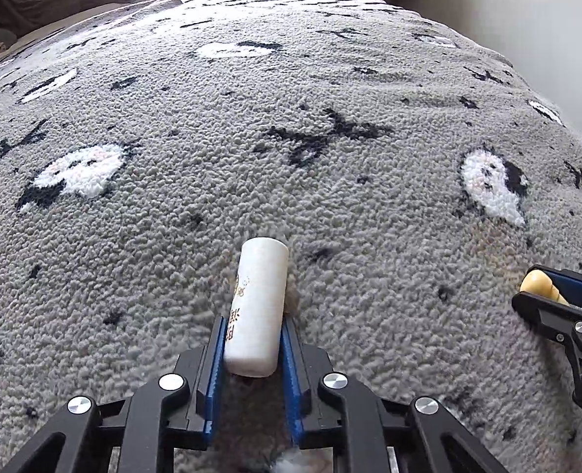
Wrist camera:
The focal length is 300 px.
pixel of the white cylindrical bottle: (257,305)
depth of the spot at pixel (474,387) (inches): 4.2
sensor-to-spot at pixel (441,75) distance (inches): 12.5
